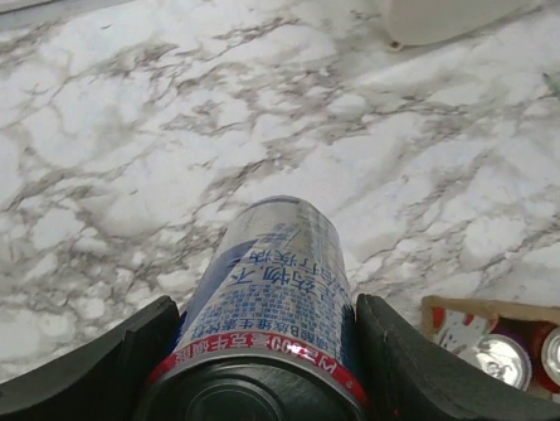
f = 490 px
Operator: In this picture, how far from the camera is the blue-and-white beverage can at [267, 276]?
1. 7 inches
2. 5 inches
Robot: 2
Operator: For this image, is the camera closer to the surface at [278, 155] or not, when compared with the surface at [141, 319]?
1. No
2. Yes
Robot: 1
Operator: What's the range from the camera to the surface at [287, 111]?
1. 97 inches
2. 22 inches
3. 205 inches
4. 46 inches
Robot: 2
